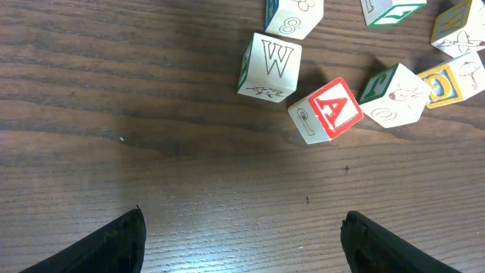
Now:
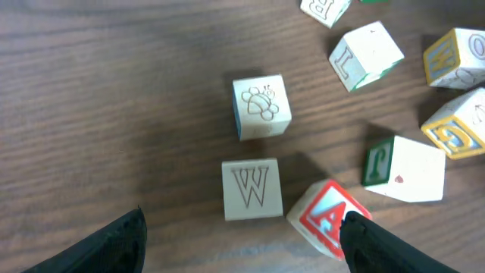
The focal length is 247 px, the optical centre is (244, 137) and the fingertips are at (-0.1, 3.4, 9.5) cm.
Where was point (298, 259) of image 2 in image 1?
[288, 146]
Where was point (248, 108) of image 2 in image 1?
out of view
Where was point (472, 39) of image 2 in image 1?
[482, 10]
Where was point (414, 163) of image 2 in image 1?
[407, 88]
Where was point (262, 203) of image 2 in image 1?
[281, 75]
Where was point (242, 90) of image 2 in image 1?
out of view
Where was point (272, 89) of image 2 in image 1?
out of view
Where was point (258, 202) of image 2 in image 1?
[278, 73]
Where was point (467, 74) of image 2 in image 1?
[465, 39]
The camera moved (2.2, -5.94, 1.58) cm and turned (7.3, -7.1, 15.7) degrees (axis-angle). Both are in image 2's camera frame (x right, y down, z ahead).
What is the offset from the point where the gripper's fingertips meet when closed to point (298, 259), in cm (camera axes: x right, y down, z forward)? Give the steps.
Same point in image 1: (288, 146)
Lens distortion: small
Without the rotation = (288, 146) rotated by (-7.3, 7.1, -15.7) degrees = (326, 161)
Parallax in y = 161 − 259 = -98 px
Pixels from centre = 161 − 137 = 24 px
Depth = (focal length × move down − pixels from centre × move ahead) / parallax = (247 × (-5.94) − 24 × 1.58) / (-98) = (-1467.18 − 37.92) / (-98) = -1505.1 / (-98) = 15.4 cm
Right of the camera = (x − centre x) × depth / focal length = (298 − 244) × 15.4 / 247 = 3.4 cm
Down from the camera = (y − centre y) × depth / focal length = (259 − 137) × 15.4 / 247 = 7.6 cm
From the fingertips = (right, down, depth) − fingertips = (3.4, 7.6, 15.4) − (-0.1, 3.4, 9.5) = (3.5, 4.2, 5.9) cm
Would the fingertips close on that exact spot? no
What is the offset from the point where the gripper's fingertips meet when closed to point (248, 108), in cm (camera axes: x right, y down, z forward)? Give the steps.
Same point in image 1: out of view, so can't triangulate
Estimated depth ≈ 14.4 cm
Right of the camera = (x − centre x) × depth / focal length = (248 − 244) × 14.4 / 247 = 0.2 cm
Down from the camera = (y − centre y) × depth / focal length = (108 − 137) × 14.4 / 247 = -1.7 cm
From the fingertips = (right, down, depth) − fingertips = (0.2, -1.7, 14.4) − (-0.1, 3.4, 9.5) = (0.3, -5.1, 4.9) cm
Would the fingertips close on that exact spot? no
